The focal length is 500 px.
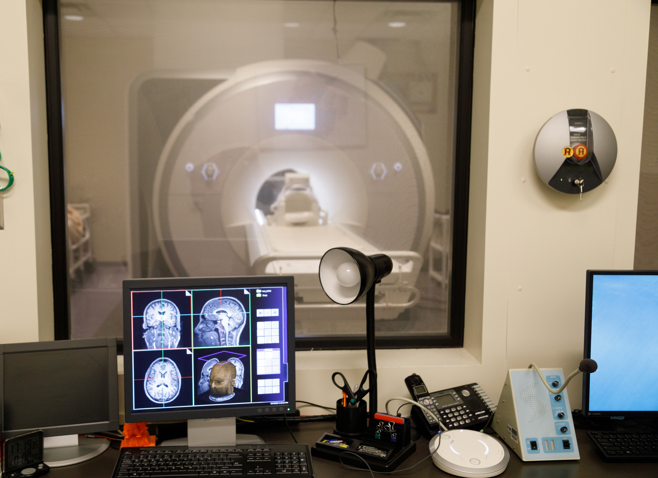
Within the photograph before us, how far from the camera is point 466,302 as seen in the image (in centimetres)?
188

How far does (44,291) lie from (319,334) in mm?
943

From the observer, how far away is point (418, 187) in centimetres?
185

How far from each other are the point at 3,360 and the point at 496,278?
153 cm

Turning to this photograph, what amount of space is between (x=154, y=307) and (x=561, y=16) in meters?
1.58

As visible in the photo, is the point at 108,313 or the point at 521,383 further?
the point at 108,313

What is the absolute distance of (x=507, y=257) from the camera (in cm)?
171

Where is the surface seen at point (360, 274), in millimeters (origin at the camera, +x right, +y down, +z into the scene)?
(89, 100, 1415)

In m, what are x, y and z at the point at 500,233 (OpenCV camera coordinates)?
(0.58, -0.02, 1.70)

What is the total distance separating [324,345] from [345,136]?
769 mm

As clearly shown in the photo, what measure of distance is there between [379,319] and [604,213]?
2.85 ft

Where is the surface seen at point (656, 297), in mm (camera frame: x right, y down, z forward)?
(968, 172, 1479)

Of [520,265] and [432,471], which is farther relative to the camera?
[520,265]

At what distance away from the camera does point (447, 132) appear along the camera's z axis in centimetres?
185

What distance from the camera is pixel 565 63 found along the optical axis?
1661mm

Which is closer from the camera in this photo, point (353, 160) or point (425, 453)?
point (425, 453)

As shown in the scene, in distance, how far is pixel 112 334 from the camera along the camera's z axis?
181cm

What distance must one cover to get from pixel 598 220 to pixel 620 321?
39 centimetres

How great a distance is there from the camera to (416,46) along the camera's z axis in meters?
1.81

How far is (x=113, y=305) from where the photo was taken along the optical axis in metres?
1.78

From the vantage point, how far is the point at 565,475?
135cm
